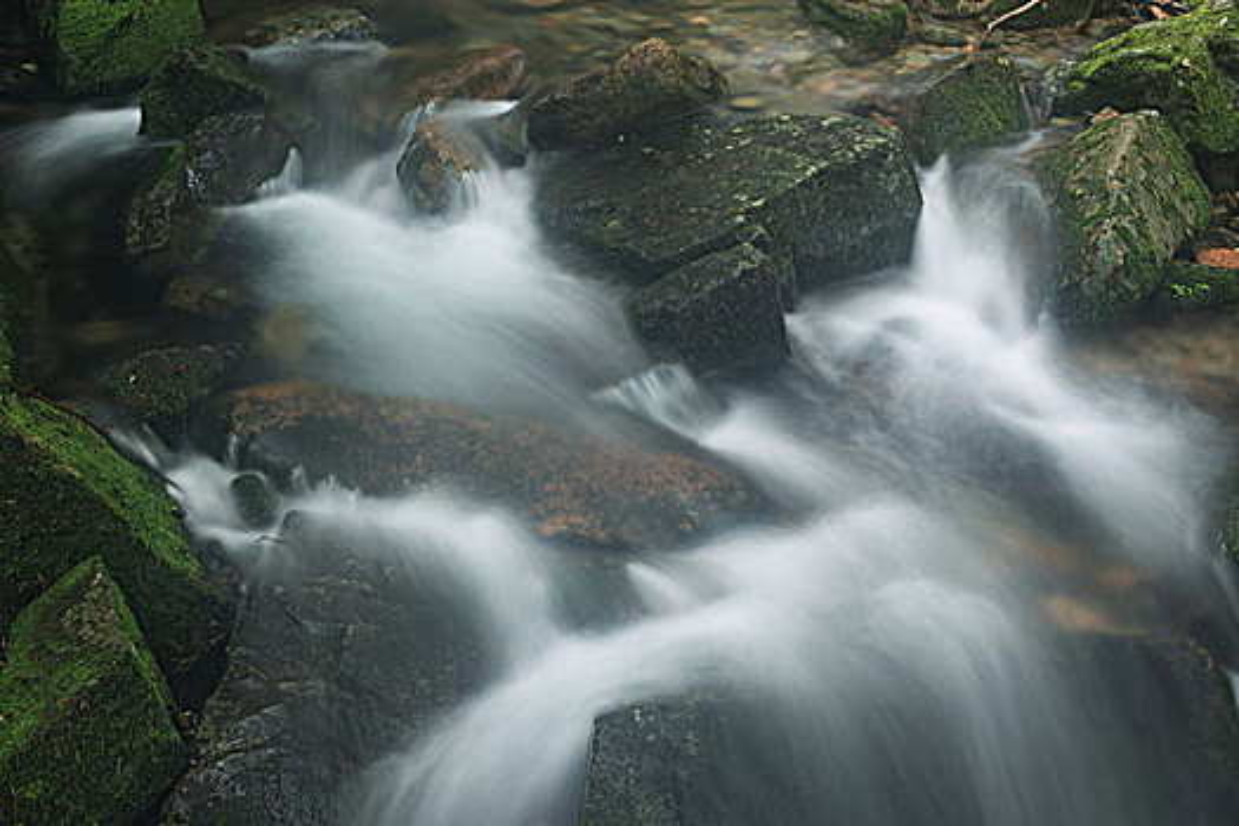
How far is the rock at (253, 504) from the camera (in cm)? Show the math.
Edge pixels: (254, 472), (254, 529)
Actual size ≈ 26.7 cm
Apparent size = 529 - 472 = 57 px
Focal length ≈ 890 px
Distance from the camera = focal length × actual size / apparent size = 890 × 26.7 / 57 = 416.9 cm
